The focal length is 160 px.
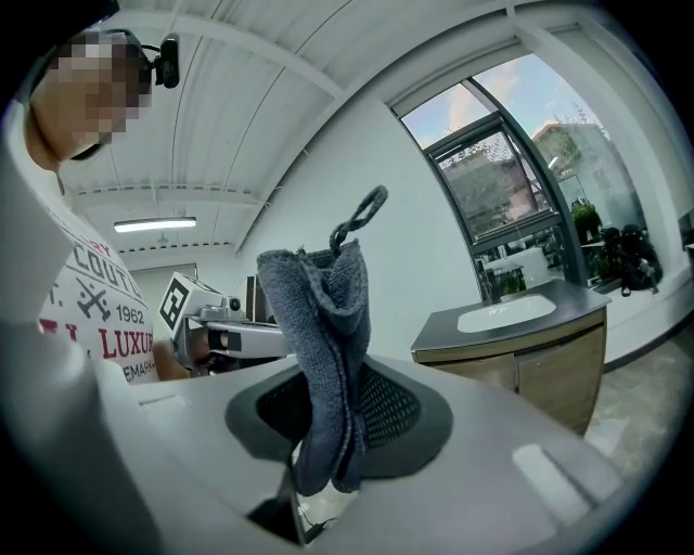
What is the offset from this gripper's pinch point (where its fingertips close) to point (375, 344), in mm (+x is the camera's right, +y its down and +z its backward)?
(337, 653, -1448)

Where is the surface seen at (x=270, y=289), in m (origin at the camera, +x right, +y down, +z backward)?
(-0.034, 0.007, -0.073)

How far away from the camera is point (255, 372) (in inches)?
2.79

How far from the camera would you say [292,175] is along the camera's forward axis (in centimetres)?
197.7

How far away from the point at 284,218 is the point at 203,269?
8.418 ft

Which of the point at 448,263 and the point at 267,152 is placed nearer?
the point at 448,263

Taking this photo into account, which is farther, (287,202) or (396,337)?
(287,202)

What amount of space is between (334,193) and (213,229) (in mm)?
2752

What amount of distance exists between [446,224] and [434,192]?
0.266m

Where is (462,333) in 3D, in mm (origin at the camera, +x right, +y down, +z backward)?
(531, 264, -610)

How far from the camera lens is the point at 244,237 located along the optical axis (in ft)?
10.061

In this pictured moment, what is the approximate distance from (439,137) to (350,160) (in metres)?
0.867

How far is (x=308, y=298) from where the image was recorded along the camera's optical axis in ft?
0.235

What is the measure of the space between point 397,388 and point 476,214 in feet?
4.924

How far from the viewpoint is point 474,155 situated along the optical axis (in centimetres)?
94.5

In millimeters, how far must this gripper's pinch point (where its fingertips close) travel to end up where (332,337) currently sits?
38

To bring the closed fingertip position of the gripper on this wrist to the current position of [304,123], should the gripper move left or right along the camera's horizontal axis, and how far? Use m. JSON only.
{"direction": "left", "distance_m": 0.422}

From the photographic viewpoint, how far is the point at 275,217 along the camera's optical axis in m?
2.338

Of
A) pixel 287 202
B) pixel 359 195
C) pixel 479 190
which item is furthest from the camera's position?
pixel 287 202

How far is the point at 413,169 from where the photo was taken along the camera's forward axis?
111.9 centimetres

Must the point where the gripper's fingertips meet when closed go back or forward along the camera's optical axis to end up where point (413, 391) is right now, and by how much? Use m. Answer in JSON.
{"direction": "back", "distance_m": 0.049}

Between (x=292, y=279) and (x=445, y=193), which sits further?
(x=445, y=193)

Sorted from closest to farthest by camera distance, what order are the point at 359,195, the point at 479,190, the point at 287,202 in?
1. the point at 479,190
2. the point at 359,195
3. the point at 287,202

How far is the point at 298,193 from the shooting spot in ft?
6.393

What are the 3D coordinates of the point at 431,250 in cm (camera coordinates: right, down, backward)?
(66.2, -17.3, -113.8)

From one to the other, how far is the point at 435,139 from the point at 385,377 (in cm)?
181.6

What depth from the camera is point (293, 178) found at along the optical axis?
1.974m
